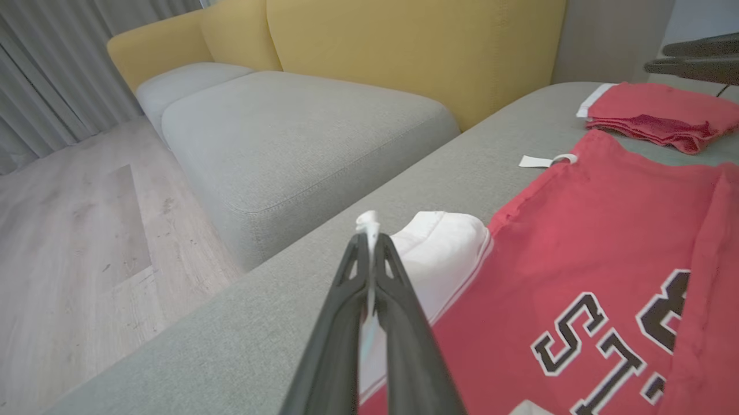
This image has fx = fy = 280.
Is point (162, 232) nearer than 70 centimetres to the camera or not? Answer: no
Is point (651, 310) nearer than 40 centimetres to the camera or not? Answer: yes
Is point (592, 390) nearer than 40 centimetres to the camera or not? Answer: yes
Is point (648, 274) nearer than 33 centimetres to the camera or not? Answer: yes
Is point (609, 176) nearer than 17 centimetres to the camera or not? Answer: no
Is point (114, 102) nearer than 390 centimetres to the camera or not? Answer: yes
